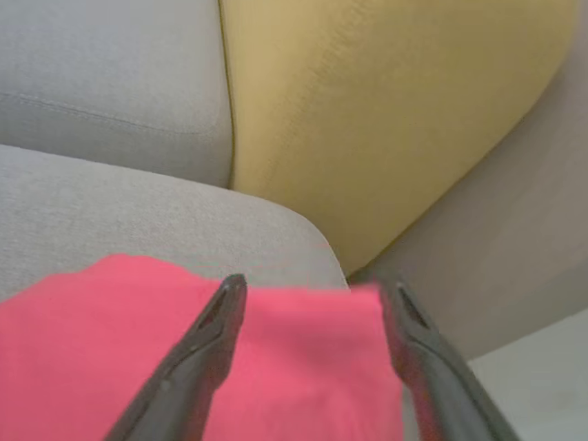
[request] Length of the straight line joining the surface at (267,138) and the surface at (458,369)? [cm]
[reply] Roughly 41.2 cm.
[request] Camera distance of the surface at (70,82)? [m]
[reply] I'd say 0.403 m.
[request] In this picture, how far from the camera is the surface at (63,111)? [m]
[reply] 0.387 m.
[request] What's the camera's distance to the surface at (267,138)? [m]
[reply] Around 0.450 m.
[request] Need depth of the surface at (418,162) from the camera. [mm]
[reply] I'd say 437 mm.
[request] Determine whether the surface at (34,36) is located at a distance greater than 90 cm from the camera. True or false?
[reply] false
